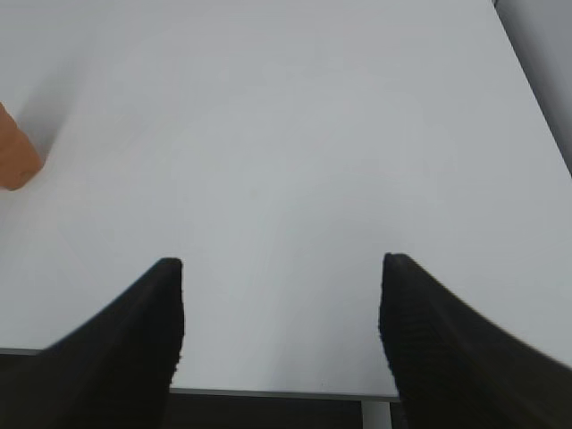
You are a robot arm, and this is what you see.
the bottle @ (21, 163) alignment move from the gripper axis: 25.5 cm left and 7.7 cm down
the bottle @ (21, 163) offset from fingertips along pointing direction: 32.3 cm
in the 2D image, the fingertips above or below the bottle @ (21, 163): below
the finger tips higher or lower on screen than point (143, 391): higher
